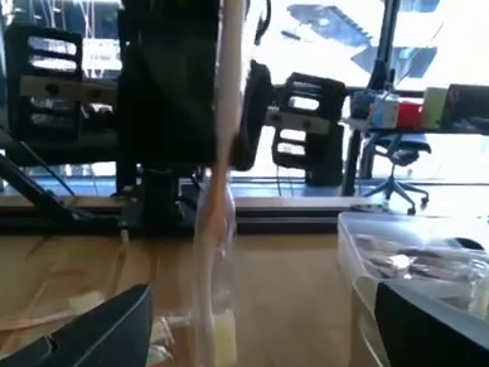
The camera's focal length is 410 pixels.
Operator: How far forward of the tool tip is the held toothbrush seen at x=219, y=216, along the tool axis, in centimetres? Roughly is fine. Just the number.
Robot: 6
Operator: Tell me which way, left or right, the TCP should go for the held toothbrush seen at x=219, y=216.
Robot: left
